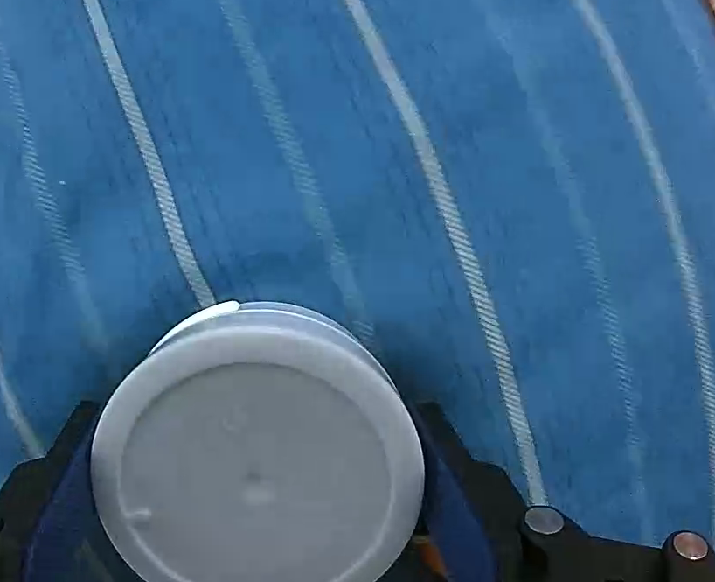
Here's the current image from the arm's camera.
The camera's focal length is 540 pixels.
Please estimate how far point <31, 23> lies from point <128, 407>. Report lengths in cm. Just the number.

12.1

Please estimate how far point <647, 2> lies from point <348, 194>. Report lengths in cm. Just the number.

12.6

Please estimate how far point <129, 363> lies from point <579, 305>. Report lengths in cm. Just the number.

12.9

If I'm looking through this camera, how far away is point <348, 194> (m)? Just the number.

0.140

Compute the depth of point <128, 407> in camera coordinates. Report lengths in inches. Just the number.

3.7

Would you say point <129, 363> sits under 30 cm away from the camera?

yes

